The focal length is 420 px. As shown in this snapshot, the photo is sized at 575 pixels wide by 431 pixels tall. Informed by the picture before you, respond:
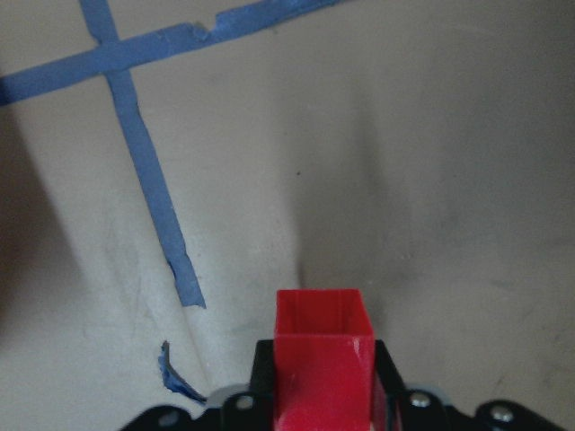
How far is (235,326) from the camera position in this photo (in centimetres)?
18.5

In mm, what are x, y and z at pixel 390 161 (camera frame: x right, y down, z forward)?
(40, -21, 164)

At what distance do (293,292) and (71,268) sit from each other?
0.323 feet

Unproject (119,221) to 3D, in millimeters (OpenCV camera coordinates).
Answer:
(-70, 2, 173)

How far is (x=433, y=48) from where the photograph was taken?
152mm

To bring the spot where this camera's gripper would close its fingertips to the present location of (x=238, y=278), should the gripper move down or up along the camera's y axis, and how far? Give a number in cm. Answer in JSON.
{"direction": "up", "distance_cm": 3.1}

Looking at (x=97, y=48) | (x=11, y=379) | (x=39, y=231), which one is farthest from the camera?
(x=11, y=379)

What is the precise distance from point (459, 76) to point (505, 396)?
5.69 inches

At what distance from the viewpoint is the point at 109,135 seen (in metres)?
0.163

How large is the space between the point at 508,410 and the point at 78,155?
168 mm

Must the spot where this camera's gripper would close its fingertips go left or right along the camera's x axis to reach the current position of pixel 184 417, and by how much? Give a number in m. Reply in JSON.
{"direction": "left", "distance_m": 0.040}

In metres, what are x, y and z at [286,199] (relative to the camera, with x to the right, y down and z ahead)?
(-0.001, -0.006, 0.169)

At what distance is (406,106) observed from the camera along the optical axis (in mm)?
158

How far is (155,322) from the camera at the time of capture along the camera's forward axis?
0.608 ft

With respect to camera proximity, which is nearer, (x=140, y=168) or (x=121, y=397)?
(x=140, y=168)

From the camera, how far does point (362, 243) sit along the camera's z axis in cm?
17.3

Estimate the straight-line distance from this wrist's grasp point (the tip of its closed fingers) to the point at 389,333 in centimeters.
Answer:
4.1

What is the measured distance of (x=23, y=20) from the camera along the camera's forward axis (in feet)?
0.499

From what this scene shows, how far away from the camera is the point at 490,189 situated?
6.54 inches

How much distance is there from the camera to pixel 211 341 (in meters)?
0.187

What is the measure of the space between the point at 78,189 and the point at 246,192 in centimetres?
6.8

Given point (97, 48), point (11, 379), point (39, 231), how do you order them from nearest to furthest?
point (97, 48)
point (39, 231)
point (11, 379)

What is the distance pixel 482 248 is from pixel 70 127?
172 mm

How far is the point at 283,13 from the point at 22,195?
0.416 ft

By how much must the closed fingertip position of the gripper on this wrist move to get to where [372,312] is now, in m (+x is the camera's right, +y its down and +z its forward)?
(0.024, -0.015, 0.021)

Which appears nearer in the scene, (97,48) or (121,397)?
(97,48)

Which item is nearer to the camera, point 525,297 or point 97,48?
point 97,48
